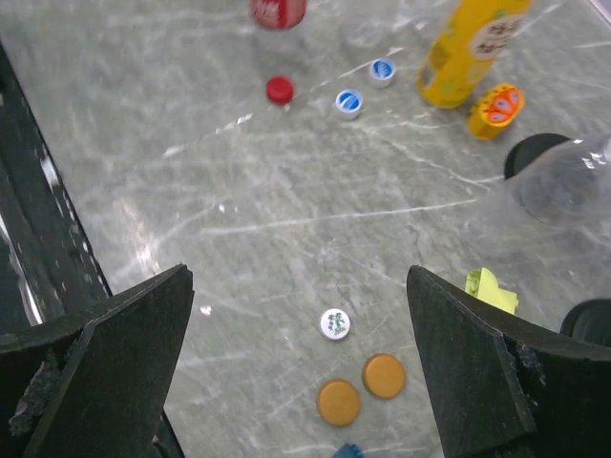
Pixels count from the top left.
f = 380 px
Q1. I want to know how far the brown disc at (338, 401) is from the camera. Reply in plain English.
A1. In this image, the depth of the brown disc at (338, 401) is roughly 34.5 centimeters.

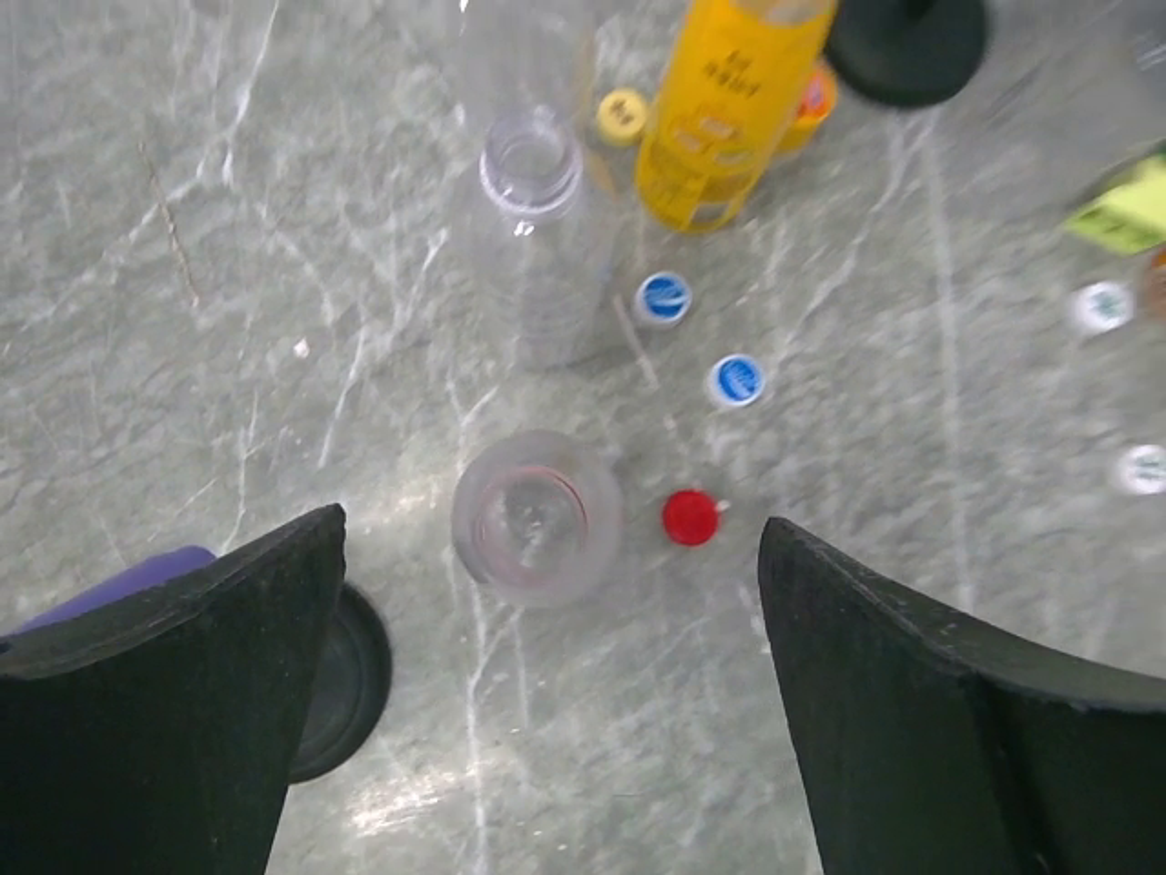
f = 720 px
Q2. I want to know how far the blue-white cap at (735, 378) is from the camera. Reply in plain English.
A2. In this image, the depth of the blue-white cap at (735, 378) is roughly 40.1 centimeters.

